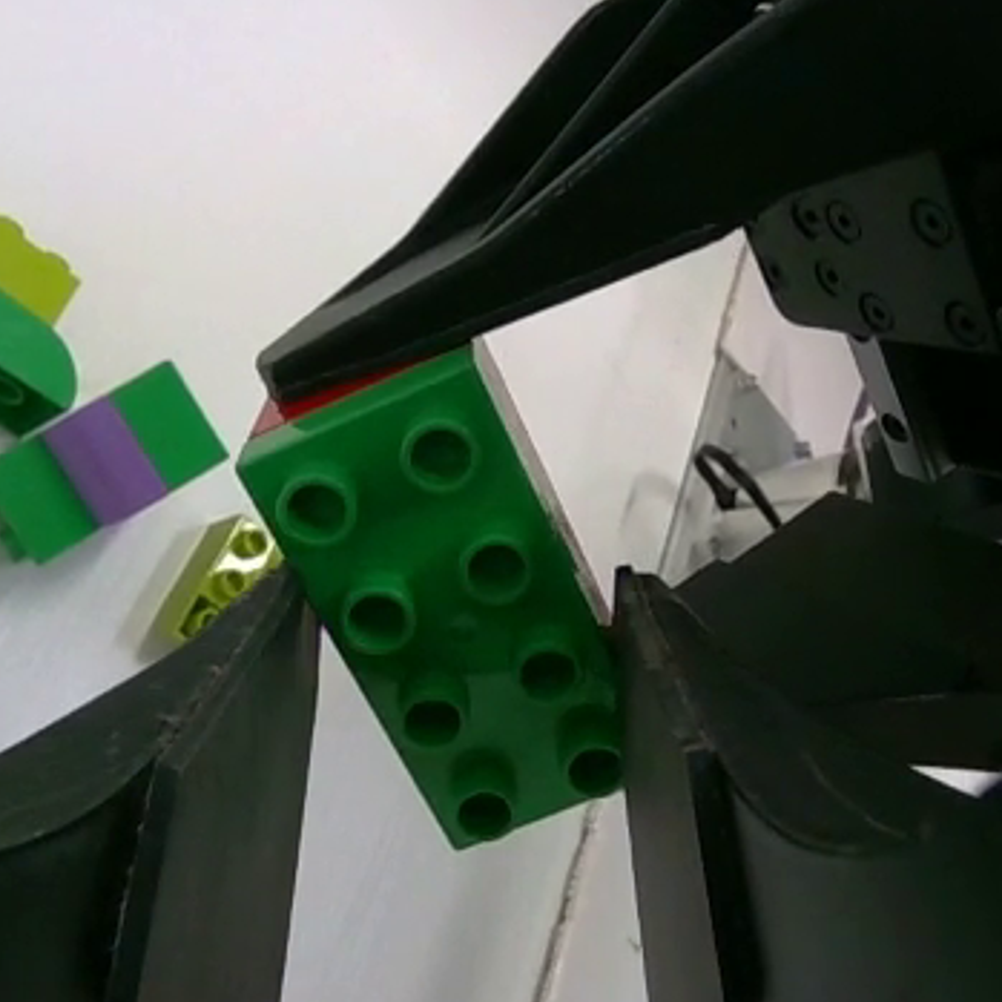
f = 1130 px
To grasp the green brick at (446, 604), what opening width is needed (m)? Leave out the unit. 0.033
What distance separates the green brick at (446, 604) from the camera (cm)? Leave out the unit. 14.3
